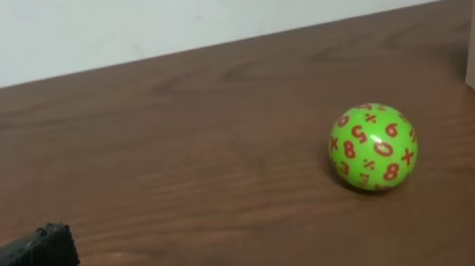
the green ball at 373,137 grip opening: 63 mm.
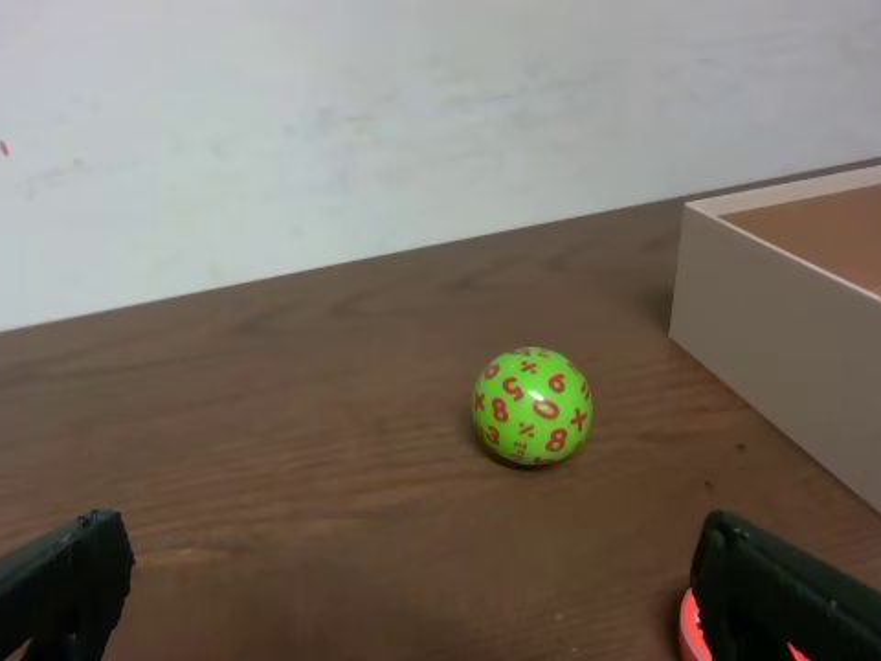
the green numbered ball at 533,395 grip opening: 63 mm.
